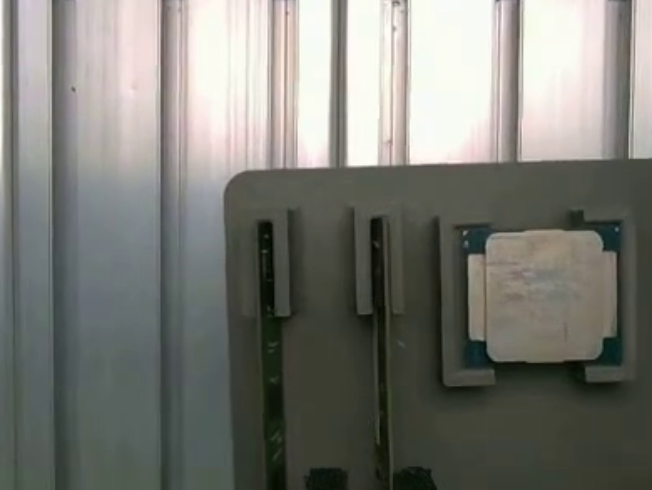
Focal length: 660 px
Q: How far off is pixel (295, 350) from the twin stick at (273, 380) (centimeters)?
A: roughly 1.3 centimeters
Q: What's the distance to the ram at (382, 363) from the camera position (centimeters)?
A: 21.2 centimeters from the camera.
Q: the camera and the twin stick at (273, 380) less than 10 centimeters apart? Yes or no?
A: no
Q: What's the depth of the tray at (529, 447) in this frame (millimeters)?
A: Its depth is about 224 millimeters.
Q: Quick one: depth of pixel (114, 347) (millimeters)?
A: The camera is 236 millimeters from pixel (114, 347).
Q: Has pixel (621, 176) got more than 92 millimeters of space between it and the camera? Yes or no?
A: yes
